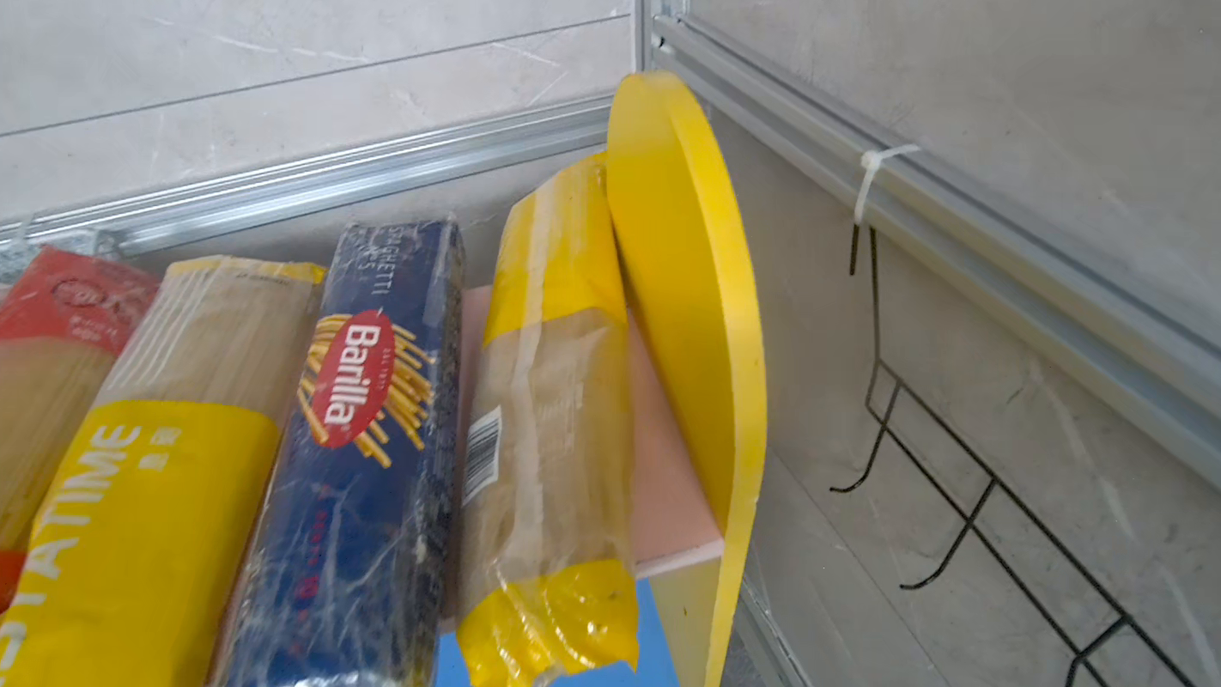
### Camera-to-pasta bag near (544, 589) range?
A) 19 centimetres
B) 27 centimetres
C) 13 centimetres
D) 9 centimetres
A) 19 centimetres

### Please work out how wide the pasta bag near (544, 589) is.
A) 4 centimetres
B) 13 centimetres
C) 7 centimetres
C) 7 centimetres

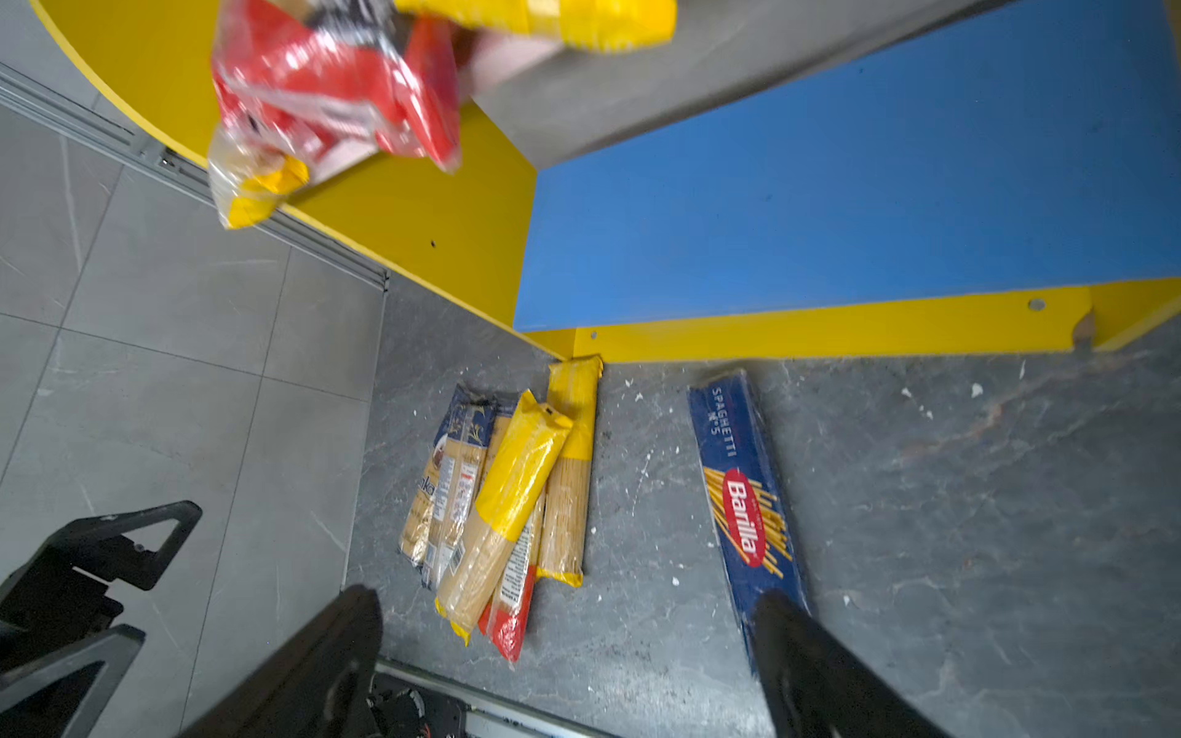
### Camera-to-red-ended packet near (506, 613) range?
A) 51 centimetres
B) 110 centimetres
A) 51 centimetres

